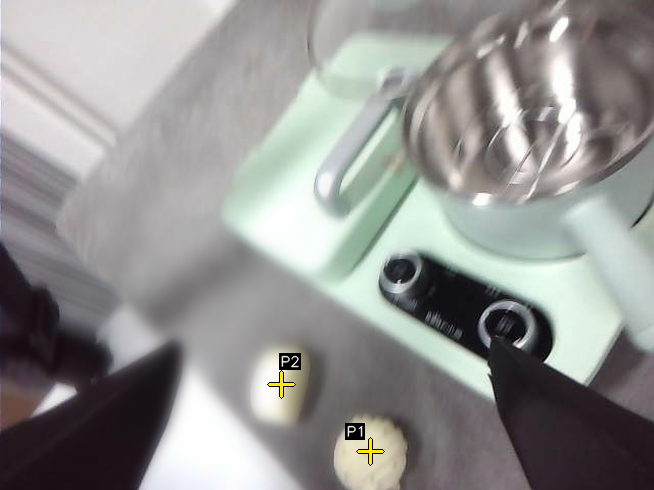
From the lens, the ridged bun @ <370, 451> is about 0.340m away.
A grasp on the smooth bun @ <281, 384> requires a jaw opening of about 0.049m.
